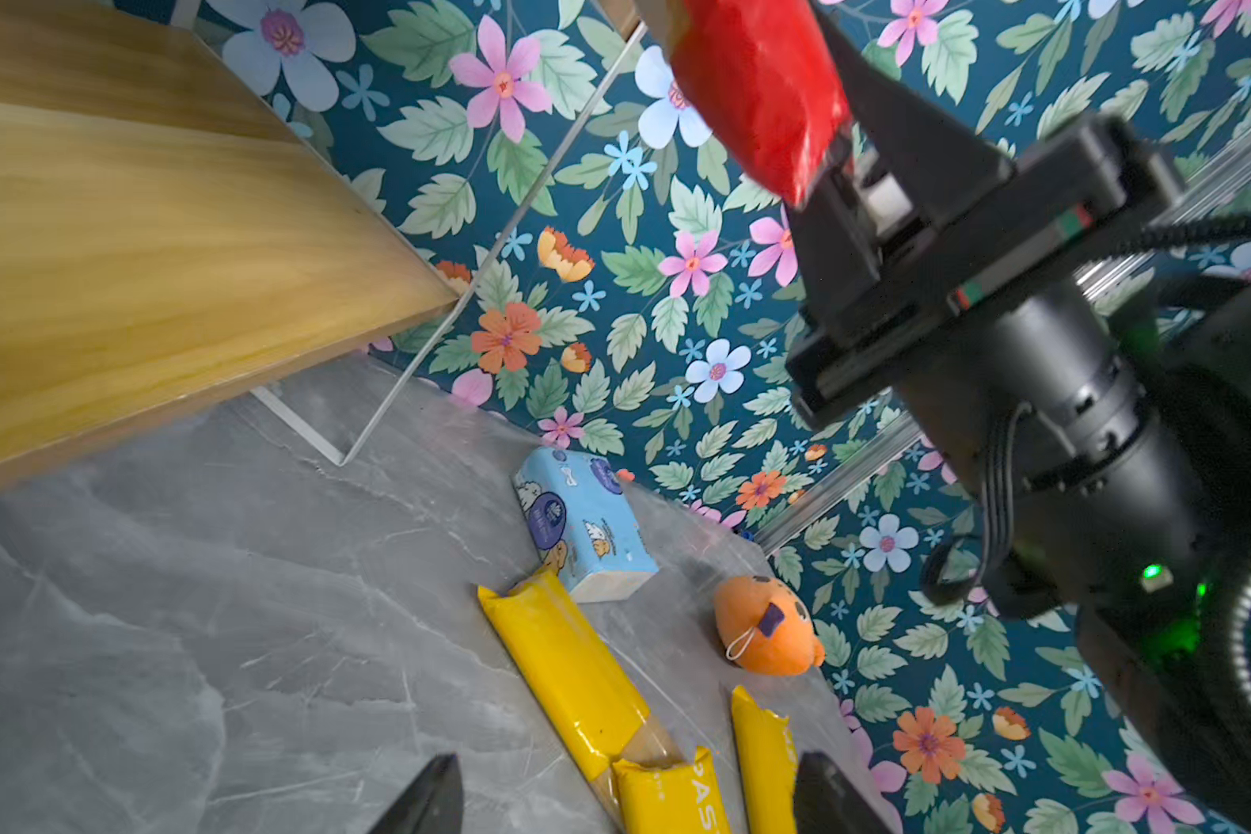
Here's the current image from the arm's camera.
For the orange plush toy, the width is 9.7 cm.
Between the orange plush toy and the red pasta pack at (747, 51), the one that comes first in depth is the red pasta pack.
A straight line from the orange plush toy at (768, 638) to the blue tissue pack at (583, 526) would be 23.8 cm long.
